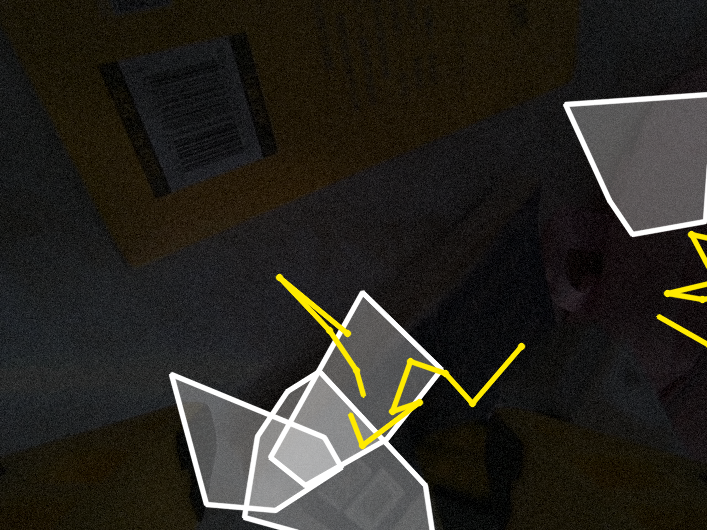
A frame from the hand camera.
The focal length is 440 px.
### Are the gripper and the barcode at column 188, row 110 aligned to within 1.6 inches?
No.

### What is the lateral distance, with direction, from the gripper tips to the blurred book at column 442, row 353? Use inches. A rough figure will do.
2 to the right

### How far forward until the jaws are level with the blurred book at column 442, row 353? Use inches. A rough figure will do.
4

